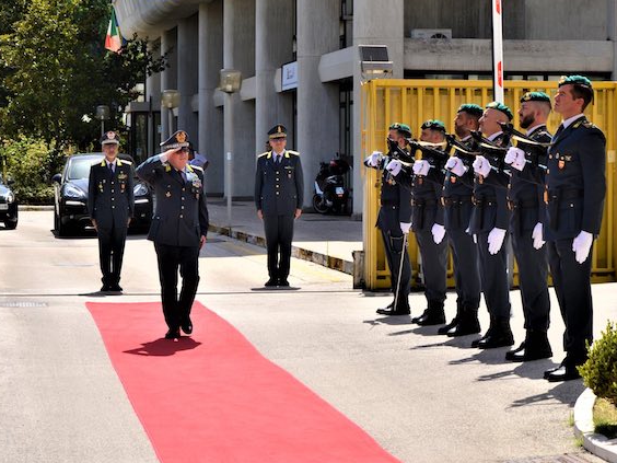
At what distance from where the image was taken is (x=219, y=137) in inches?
2029

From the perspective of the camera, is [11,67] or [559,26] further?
[11,67]

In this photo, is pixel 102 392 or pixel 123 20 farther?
pixel 123 20

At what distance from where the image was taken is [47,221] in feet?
114

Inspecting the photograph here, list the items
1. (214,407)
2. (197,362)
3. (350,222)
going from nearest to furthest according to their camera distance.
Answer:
1. (214,407)
2. (197,362)
3. (350,222)

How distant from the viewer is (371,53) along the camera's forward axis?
56.2 feet

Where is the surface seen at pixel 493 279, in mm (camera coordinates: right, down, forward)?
(1685, 438, 11801)

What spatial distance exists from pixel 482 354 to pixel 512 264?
14.8 feet

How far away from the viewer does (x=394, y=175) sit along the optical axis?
1416 cm

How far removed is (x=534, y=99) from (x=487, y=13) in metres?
25.3

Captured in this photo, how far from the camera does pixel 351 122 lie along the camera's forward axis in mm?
34968

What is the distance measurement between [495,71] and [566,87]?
454 centimetres

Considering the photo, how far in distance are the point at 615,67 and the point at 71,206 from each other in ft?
45.9

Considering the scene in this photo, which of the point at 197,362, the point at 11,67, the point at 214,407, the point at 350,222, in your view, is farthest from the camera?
the point at 11,67

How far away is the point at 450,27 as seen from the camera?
116 feet

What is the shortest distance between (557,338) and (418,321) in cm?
185

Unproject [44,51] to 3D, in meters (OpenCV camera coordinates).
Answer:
(-10.18, -6.91, 50.20)

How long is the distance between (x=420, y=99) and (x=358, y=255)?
7.35 feet

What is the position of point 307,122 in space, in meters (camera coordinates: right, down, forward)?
(-0.02, -3.05, 36.30)

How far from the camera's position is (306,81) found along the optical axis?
36.2 meters

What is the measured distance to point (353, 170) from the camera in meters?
32.0

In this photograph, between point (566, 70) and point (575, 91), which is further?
point (566, 70)

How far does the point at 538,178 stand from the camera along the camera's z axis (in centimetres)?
1076
